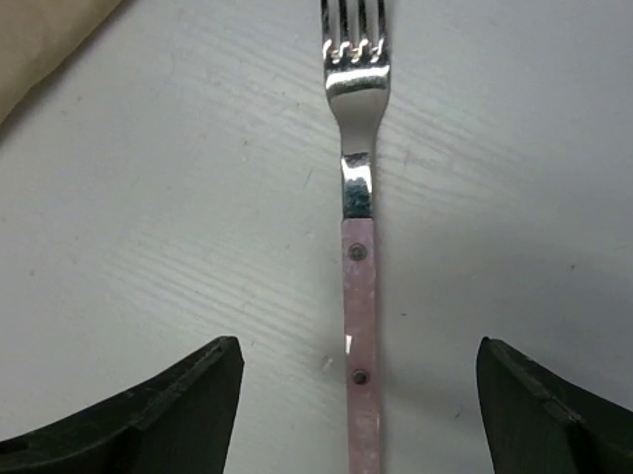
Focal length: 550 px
Input: Would swinging the camera right bring the placemat at (2, 26) closer to the middle of the image?
Output: no
Input: Should a centred tool travel towards or away from the right side of the frame to grab the placemat at (2, 26)?
Output: away from
